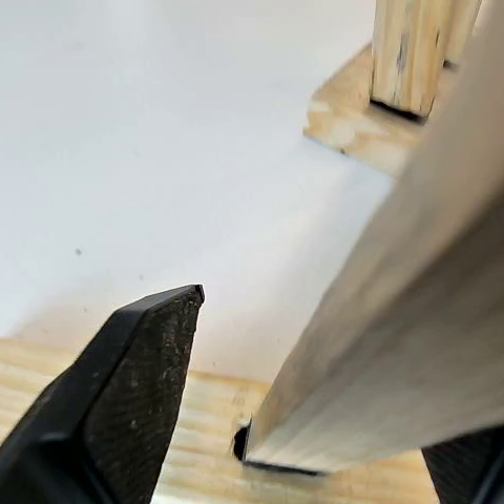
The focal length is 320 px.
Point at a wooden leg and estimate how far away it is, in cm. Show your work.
Pixel: (411, 26)
Opposite edges: (373, 50), (444, 59)
Apparent size = sqrt((444 - 373)**2 + (59 - 50)**2) = 72 px
Real size ~ 3.7 cm
Depth = focal length * real size / apparent size = 320 * 3.7 / 72 = 16.4 cm
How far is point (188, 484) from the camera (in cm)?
9.2
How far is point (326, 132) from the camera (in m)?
0.197
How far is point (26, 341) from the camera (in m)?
0.115
